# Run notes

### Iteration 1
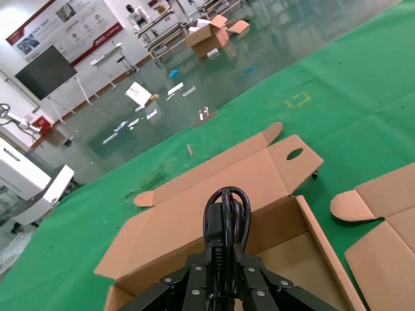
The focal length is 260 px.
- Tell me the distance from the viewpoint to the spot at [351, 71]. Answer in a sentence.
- From where the picture was taken, the spot at [351, 71] is about 443mm away.
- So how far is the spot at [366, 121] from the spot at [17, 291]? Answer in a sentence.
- The vector from the spot at [366, 121] to the spot at [17, 291] has a length of 710mm.
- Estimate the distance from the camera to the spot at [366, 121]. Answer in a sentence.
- The depth of the spot at [366, 121] is 341mm.
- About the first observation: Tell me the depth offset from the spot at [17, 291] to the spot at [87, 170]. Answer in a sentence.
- The camera's distance to the spot at [87, 170] is greater than its distance to the spot at [17, 291] by 2770mm.
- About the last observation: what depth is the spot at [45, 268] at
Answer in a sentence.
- The scene depth at the spot at [45, 268] is 522mm.

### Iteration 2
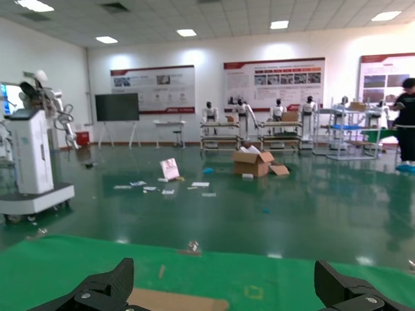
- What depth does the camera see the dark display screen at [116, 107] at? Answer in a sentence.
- The picture puts the dark display screen at [116, 107] at a depth of 8499mm.
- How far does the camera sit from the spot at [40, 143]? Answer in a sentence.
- The spot at [40, 143] is at a depth of 2770mm.
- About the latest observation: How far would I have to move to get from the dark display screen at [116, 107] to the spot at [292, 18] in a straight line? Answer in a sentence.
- The spot at [292, 18] lies at a distance from the dark display screen at [116, 107] of about 5983mm.
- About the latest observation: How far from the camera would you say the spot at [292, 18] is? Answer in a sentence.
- The spot at [292, 18] sits 6648mm from the camera.
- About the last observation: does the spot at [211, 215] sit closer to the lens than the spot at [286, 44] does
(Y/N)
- Y
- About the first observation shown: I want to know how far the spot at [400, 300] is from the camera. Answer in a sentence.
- Looking through the camera, the spot at [400, 300] is about 171mm away.
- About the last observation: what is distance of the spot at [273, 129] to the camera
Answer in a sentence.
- The depth of the spot at [273, 129] is 7009mm.
